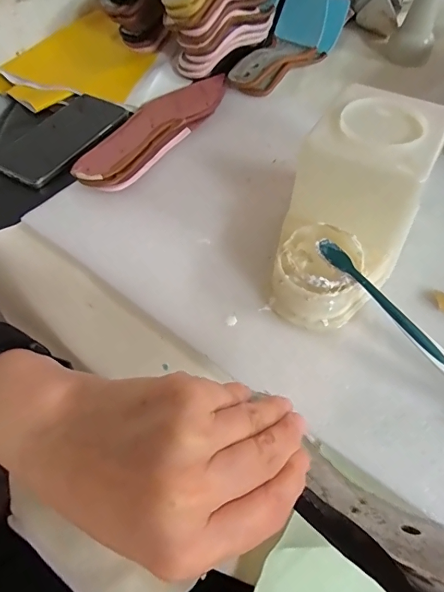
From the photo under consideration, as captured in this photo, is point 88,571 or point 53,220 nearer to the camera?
point 88,571

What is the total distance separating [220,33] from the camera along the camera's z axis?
0.543 metres

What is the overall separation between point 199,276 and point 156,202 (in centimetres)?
10.1

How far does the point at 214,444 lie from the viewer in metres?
0.155

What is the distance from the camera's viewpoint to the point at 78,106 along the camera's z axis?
0.705m

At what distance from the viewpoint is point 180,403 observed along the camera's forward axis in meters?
0.156

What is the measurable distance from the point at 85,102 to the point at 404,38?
52.4 cm

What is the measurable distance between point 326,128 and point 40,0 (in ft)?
1.729

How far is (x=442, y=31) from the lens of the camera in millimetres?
665

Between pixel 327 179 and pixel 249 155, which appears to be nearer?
pixel 327 179

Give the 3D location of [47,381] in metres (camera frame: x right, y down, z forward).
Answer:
(-0.079, 0.038, 0.188)

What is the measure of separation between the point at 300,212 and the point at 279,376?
142 mm

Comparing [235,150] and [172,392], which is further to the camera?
[235,150]

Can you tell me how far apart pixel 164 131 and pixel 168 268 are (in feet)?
0.628

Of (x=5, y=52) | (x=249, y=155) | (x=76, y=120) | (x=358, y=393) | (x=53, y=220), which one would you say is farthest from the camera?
(x=76, y=120)

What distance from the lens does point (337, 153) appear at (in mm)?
319

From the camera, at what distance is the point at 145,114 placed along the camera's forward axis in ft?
1.676

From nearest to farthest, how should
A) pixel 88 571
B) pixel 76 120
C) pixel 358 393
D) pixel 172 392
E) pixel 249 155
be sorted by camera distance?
1. pixel 172 392
2. pixel 358 393
3. pixel 88 571
4. pixel 249 155
5. pixel 76 120

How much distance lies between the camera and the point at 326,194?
0.338 metres

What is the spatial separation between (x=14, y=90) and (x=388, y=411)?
608 millimetres

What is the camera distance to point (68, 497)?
0.525 feet

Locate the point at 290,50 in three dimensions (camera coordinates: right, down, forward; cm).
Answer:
(10.3, -36.9, 60.5)

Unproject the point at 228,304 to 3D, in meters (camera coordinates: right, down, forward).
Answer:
(0.006, 0.007, 0.369)
